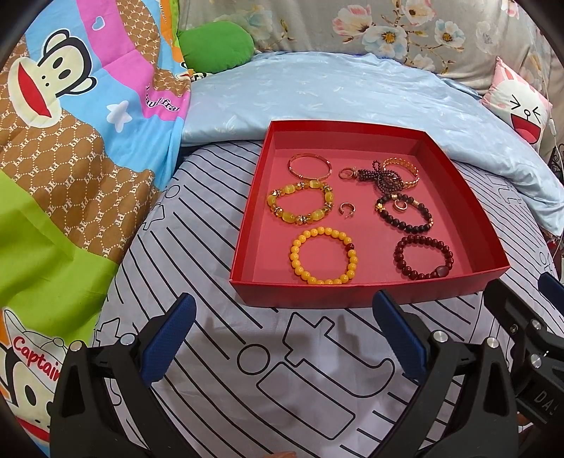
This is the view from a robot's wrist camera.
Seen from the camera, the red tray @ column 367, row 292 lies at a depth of 0.132 m.
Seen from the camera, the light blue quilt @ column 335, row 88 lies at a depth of 0.406 m.
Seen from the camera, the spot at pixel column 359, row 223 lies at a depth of 0.215 m.
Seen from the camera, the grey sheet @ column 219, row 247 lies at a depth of 0.210 m.
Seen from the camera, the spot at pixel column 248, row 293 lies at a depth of 0.143 m.
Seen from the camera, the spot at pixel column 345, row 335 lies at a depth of 0.150 m.
